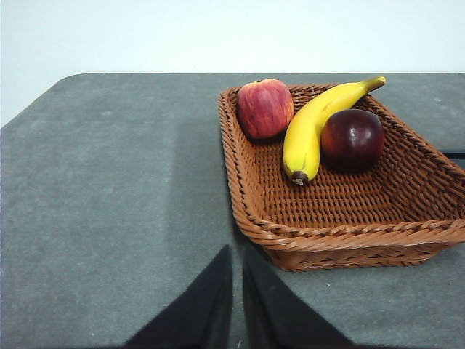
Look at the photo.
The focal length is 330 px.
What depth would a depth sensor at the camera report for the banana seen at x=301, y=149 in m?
0.338
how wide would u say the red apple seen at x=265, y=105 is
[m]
0.068
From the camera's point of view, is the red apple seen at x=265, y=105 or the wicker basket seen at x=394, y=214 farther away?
red apple
